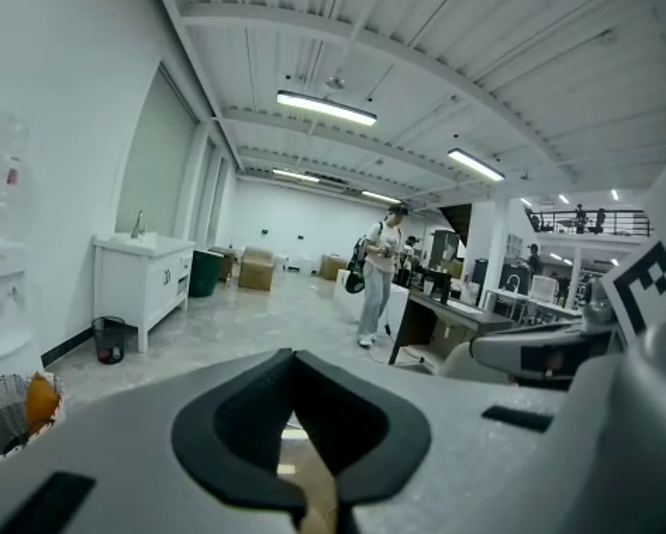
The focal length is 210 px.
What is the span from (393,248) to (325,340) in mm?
1265

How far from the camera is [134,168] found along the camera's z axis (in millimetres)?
1315

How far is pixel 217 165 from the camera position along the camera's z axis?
3.400 metres

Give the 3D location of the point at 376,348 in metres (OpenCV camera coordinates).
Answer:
(0.503, 0.914, 2.363)

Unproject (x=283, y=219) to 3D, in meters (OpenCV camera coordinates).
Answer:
(-1.061, -1.048, 4.462)

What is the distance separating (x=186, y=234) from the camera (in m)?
2.678

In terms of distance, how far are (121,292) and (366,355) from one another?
222.4cm

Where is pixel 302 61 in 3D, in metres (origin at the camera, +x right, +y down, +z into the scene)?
(-0.226, -2.138, 1.634)

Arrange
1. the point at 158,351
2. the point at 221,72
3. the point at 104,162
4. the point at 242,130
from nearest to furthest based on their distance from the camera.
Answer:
the point at 104,162
the point at 158,351
the point at 221,72
the point at 242,130

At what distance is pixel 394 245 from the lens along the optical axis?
7.988ft

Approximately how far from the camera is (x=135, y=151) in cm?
126.1

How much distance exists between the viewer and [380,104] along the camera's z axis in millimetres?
2293

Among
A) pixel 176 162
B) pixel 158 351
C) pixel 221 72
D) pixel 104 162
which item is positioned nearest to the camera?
pixel 104 162

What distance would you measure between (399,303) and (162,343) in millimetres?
2719

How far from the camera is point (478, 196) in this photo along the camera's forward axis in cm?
428.5

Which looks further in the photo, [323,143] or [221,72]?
[323,143]

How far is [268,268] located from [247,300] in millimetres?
796

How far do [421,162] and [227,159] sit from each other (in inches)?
150.15

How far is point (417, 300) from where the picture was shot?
1882mm

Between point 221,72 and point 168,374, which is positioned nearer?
point 168,374

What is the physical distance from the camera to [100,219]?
932mm

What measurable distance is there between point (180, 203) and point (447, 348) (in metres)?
3.677

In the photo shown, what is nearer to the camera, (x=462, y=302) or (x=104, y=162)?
(x=104, y=162)
